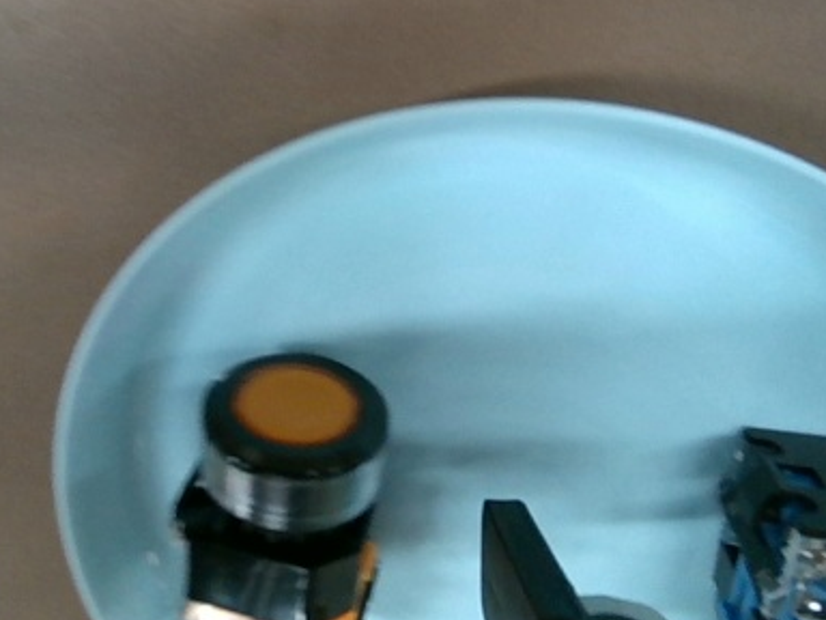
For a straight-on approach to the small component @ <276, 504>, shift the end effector one centimetre to the right and one centimetre up.
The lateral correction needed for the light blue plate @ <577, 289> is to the right.
